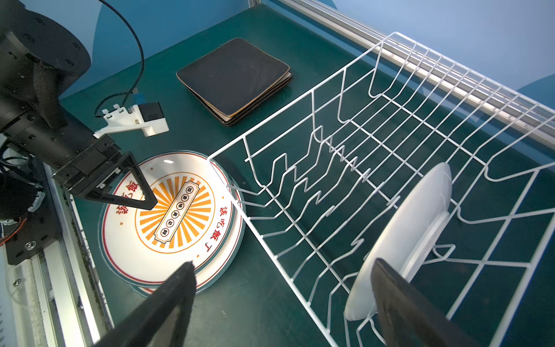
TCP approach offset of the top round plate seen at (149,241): 16.3 cm
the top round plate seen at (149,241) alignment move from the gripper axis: left 20.7 cm, then down 16.5 cm
